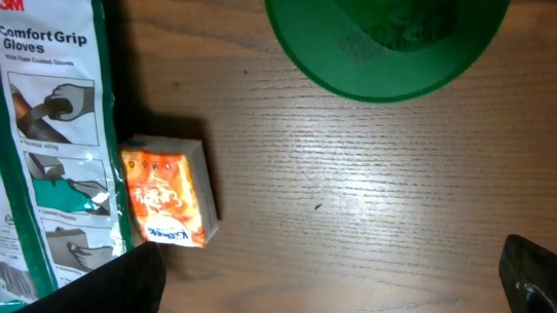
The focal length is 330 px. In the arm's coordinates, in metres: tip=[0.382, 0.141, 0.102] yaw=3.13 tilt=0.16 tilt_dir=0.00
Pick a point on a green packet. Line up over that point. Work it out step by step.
Green packet: pixel (65, 221)
Spot straight below the gripper: (357, 126)
Error right in the picture ≈ -0.183 m
Error up in the picture ≈ -0.063 m
Picture right, in the arm's axes = (cos(yaw), sin(yaw)) = (cos(3.13), sin(3.13)) = (-1.000, 0.012)
Picture up, in the arm's axes = (-sin(yaw), cos(yaw)) = (-0.012, -1.000)
Move = error right · picture right + error up · picture up = -0.183 · (-1.000, 0.012) + (-0.063) · (-0.012, -1.000) = (0.184, 0.061) m
Target = tip + move = (0.382, 0.141) + (0.184, 0.061) = (0.566, 0.202) m
Length of the move = √(0.184² + 0.061²) = 0.194 m
Lined up before moving (within 0.02 m)? 0.194 ≥ 0.02, so no
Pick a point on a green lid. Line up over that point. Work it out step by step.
Green lid: pixel (384, 26)
Spot straight below the gripper: (357, 126)
Error right in the picture ≈ 0.011 m
Error up in the picture ≈ 0.063 m
Picture right, in the arm's axes = (cos(yaw), sin(yaw)) = (cos(3.13), sin(3.13)) = (-1.000, 0.012)
Picture up, in the arm's axes = (-sin(yaw), cos(yaw)) = (-0.012, -1.000)
Move = error right · picture right + error up · picture up = 0.011 · (-1.000, 0.012) + 0.063 · (-0.012, -1.000) = (-0.012, -0.063) m
Target = tip + move = (0.382, 0.141) + (-0.012, -0.063) = (0.370, 0.078) m
Length of the move = √((-0.012)² + (-0.063)²) = 0.064 m
Lined up before moving (within 0.02 m)? 0.064 ≥ 0.02, so no
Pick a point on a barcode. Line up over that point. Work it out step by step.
Barcode: pixel (16, 277)
Spot straight below the gripper: (357, 126)
Error right in the picture ≈ -0.250 m
Error up in the picture ≈ -0.125 m
Picture right, in the arm's axes = (cos(yaw), sin(yaw)) = (cos(3.13), sin(3.13)) = (-1.000, 0.012)
Picture up, in the arm's axes = (-sin(yaw), cos(yaw)) = (-0.012, -1.000)
Move = error right · picture right + error up · picture up = -0.250 · (-1.000, 0.012) + (-0.125) · (-0.012, -1.000) = (0.252, 0.122) m
Target = tip + move = (0.382, 0.141) + (0.252, 0.122) = (0.634, 0.263) m
Length of the move = √(0.252² + 0.122²) = 0.280 m
Lined up before moving (within 0.02 m)? 0.280 ≥ 0.02, so no
